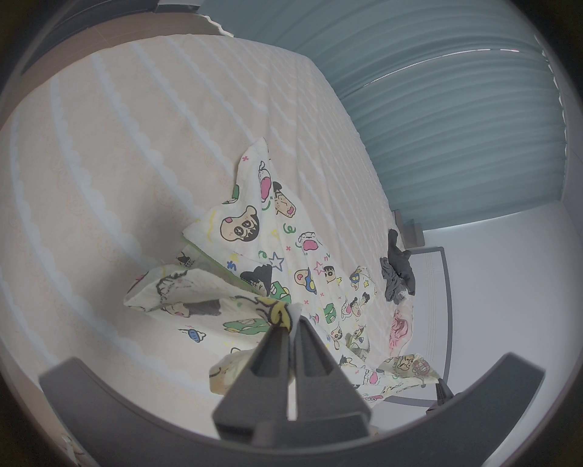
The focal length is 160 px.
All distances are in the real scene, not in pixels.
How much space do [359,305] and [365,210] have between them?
403 millimetres

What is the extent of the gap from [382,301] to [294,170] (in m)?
0.72

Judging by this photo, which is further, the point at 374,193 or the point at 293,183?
the point at 374,193

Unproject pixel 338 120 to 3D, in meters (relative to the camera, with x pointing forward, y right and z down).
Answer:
(0.647, 0.228, -0.546)

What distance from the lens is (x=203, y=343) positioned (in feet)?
0.41

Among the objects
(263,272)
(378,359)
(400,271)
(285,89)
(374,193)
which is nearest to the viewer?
(263,272)

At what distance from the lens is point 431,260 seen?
1276 millimetres

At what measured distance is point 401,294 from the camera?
767 millimetres

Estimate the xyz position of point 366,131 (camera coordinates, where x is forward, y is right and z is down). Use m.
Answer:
(1.122, 0.639, -0.864)

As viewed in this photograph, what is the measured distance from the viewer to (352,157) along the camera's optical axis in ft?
2.16

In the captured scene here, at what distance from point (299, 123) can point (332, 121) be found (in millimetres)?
306

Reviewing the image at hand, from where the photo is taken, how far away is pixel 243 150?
0.739ft

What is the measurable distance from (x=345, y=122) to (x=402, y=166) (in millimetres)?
862

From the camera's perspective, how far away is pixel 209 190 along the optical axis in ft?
0.58

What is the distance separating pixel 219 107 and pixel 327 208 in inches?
12.18

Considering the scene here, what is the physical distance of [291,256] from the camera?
247 mm

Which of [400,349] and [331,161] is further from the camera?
[400,349]

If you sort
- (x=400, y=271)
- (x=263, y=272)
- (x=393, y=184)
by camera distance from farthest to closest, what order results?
(x=393, y=184)
(x=400, y=271)
(x=263, y=272)

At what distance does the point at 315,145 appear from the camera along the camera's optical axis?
40.2cm

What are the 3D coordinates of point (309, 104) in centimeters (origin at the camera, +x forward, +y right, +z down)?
(44.7, 6.4, -44.4)

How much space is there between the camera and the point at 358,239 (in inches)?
20.23

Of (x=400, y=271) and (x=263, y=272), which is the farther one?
(x=400, y=271)

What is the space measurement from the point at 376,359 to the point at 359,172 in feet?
2.88
